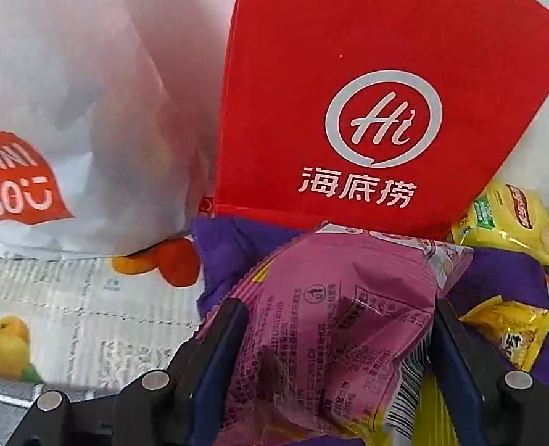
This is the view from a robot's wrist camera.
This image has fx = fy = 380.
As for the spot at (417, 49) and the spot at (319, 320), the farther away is the spot at (417, 49).
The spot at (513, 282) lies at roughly 34.4 cm from the camera.
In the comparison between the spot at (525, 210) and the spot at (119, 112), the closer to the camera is the spot at (119, 112).
